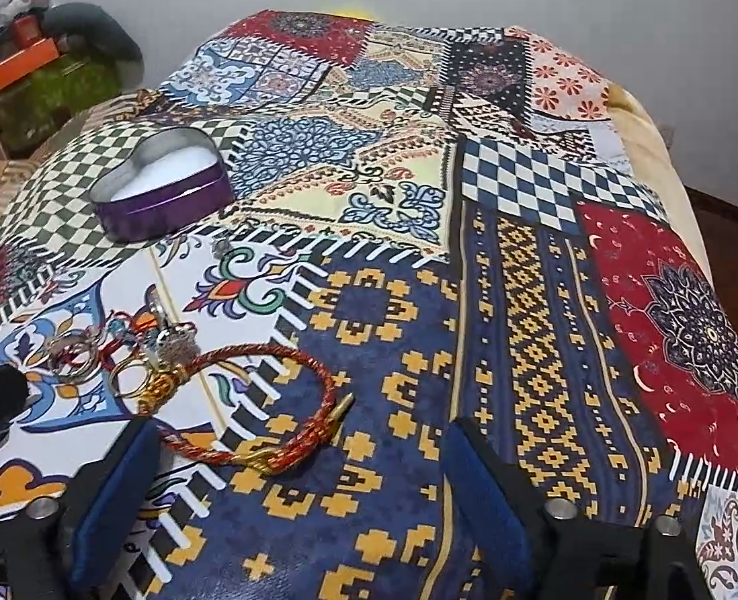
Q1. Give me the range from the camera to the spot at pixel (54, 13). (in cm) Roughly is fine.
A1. 93 cm

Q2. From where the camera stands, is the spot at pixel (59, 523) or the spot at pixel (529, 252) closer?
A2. the spot at pixel (59, 523)

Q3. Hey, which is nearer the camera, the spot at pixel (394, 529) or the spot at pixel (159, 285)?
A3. the spot at pixel (394, 529)

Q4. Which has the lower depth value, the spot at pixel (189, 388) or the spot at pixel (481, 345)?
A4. the spot at pixel (189, 388)

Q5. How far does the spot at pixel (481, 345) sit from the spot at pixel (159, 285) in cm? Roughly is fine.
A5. 14 cm

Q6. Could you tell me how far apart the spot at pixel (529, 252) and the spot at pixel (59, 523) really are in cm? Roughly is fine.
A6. 24 cm

